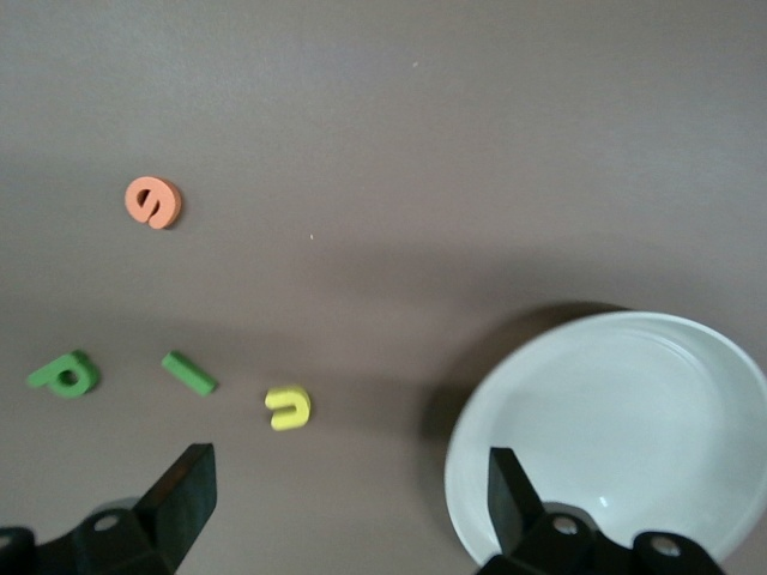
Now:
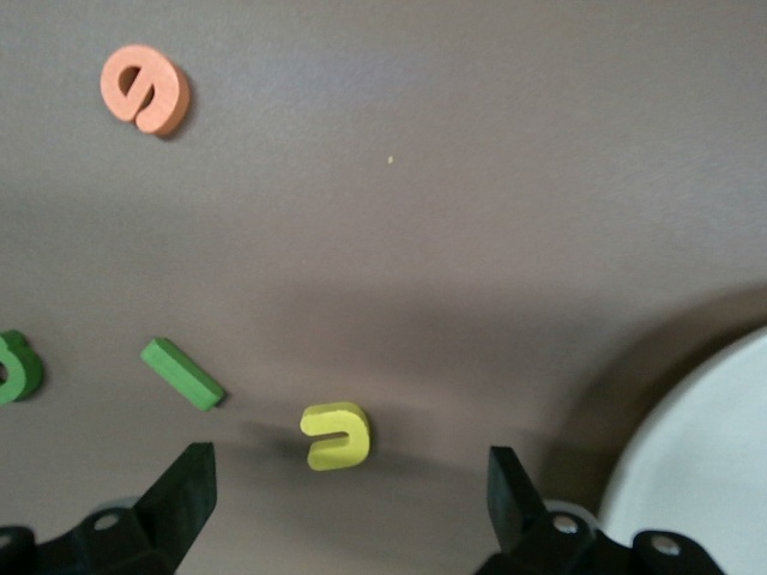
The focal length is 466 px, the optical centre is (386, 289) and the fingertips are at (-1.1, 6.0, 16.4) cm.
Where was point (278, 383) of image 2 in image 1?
[250, 375]
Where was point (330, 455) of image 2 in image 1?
[285, 421]
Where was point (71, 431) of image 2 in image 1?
[119, 412]
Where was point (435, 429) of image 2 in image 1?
[352, 397]
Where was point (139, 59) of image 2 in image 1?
[149, 185]
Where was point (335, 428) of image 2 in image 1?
[287, 403]
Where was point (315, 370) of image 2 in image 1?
[273, 366]
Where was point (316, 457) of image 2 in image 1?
[276, 421]
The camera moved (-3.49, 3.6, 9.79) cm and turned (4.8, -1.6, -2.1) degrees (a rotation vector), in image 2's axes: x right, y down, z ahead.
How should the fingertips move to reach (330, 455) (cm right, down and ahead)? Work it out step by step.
In image 1: (285, 421)
Lens distortion: small
Without the rotation = (285, 421) rotated by (-4.8, 1.6, 2.1) degrees = (290, 460)
Shift in x = 290 - 330 = -40 px
Pixels from centre = 290 - 386 = -96 px
Depth = (focal length * move right - pixels from centre * move ahead) / shift = (466 * (-3.49) - (-96) * 9.79) / (-40) = (-1626.34 - (-939.84)) / (-40) = -686.5 / (-40) = 17.2 cm
Right of the camera = (x - centre x) * depth / focal length = (330 - 386) * 17.2 / 466 = -2.1 cm
Down from the camera = (y - centre y) * depth / focal length = (455 - 289) * 17.2 / 466 = 6.1 cm
Offset = (right, down, depth) - fingertips = (-2.1, 6.1, 17.2) - (-1.1, 6.0, 16.4) = (-1.0, 0.1, 0.8) cm
Between the fingers? maybe
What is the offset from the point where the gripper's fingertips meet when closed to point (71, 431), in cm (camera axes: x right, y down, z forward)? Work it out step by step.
In image 1: (119, 412)
Lens distortion: small
Without the rotation = (119, 412) rotated by (-4.8, 1.6, 2.1) degrees = (125, 443)
Shift in x = 125 - 71 = 54 px
Pixels from centre = 125 - 386 = -261 px
Depth = (focal length * move right - pixels from centre * move ahead) / shift = (466 * (-3.49) - (-261) * 9.79) / 54 = (-1626.34 - (-2555.19)) / 54 = 928.85 / 54 = 17.2 cm
Right of the camera: about -11.8 cm
Down from the camera: about 5.3 cm
Offset = (right, down, depth) - fingertips = (-11.8, 5.3, 17.2) - (-1.1, 6.0, 16.4) = (-10.7, -0.7, 0.8) cm
Between the fingers? no
